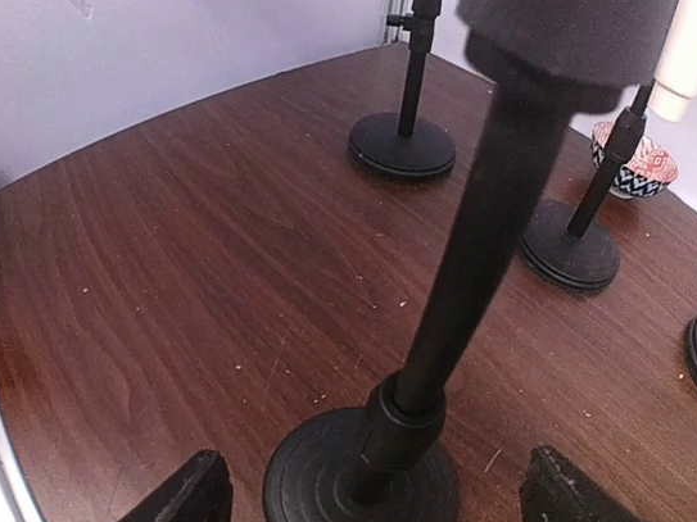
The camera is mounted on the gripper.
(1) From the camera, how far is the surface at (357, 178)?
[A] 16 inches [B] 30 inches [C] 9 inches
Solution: A
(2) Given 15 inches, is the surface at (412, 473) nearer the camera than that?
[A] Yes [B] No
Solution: A
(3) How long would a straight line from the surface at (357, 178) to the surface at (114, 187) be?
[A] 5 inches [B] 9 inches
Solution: B
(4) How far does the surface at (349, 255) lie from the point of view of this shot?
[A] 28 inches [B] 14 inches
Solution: B
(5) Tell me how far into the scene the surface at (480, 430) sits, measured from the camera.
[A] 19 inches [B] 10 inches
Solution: B
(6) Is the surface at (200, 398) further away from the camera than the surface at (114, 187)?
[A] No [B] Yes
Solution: A
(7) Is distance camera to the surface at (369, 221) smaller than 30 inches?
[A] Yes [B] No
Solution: A
